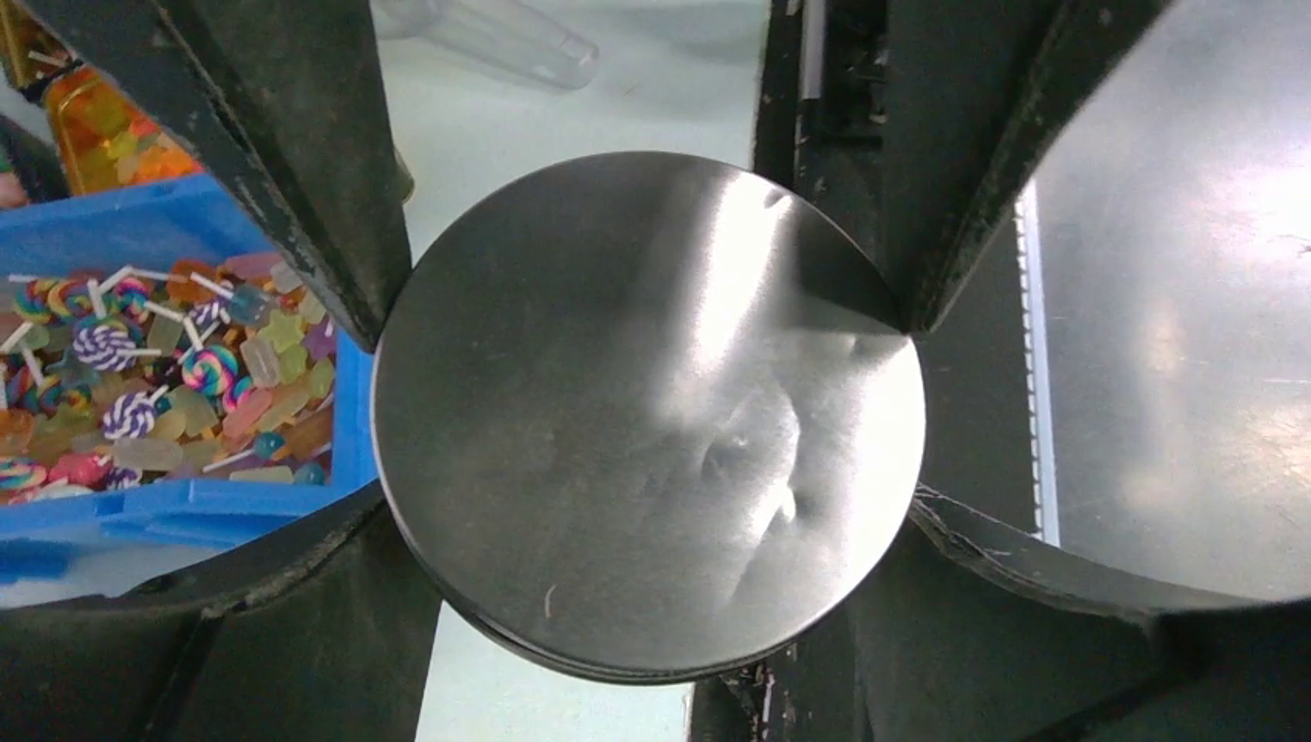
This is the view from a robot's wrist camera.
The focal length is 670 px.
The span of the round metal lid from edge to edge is 7.9 centimetres.
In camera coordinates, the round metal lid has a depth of 9.6 centimetres.
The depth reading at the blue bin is 30.6 centimetres.
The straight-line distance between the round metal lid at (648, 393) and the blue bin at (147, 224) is 32.5 centimetres.
